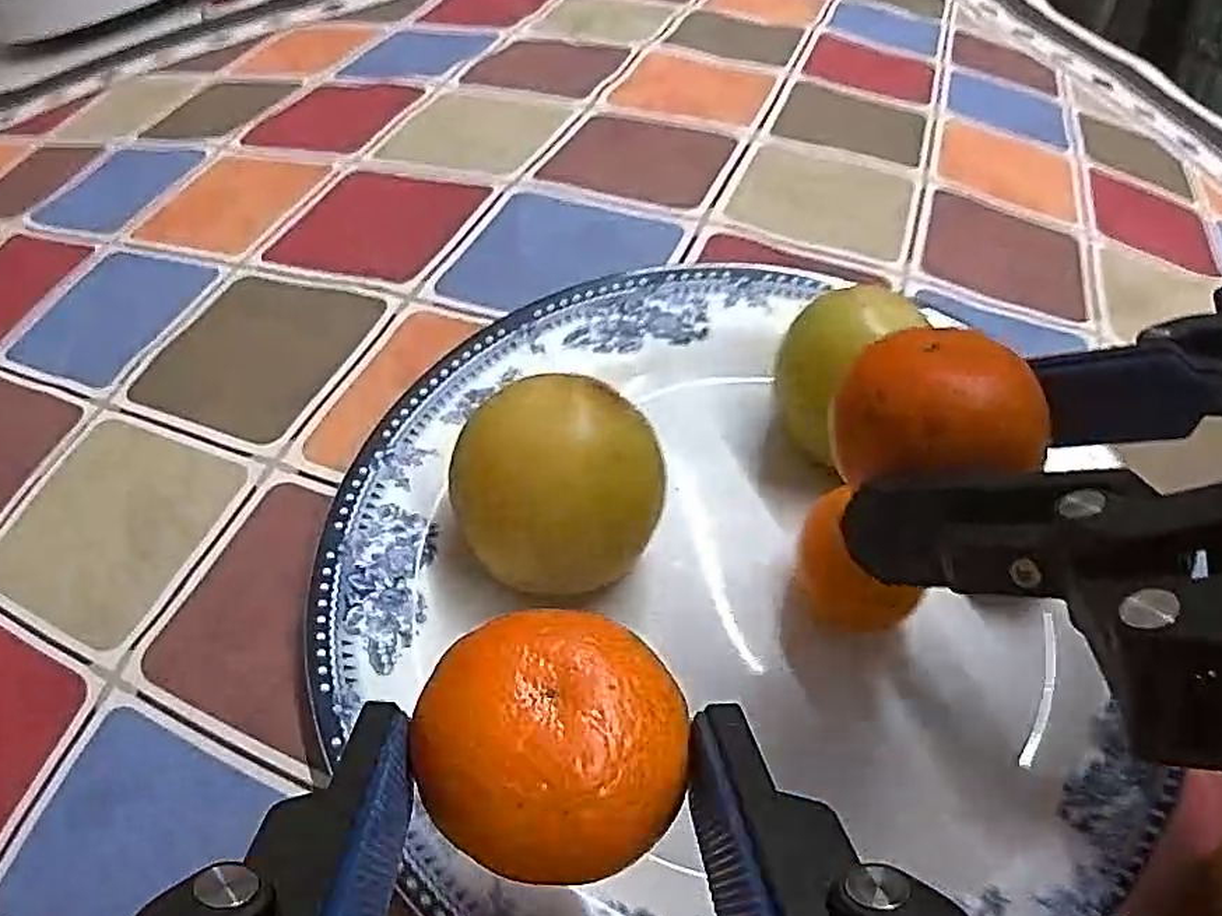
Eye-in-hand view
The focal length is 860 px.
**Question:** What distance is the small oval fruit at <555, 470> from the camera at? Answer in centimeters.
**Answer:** 17.6 cm or so.

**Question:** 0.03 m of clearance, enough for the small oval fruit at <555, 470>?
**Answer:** No.

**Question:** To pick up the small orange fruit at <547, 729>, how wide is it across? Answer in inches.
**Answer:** 1.4 in or so.

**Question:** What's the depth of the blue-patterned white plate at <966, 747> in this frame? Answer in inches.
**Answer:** Its depth is about 6.8 in.

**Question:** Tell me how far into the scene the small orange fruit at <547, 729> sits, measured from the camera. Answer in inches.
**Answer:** It's roughly 4.0 in from the lens.

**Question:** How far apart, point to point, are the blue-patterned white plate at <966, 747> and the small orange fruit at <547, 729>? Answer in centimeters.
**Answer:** roughly 12.0 cm

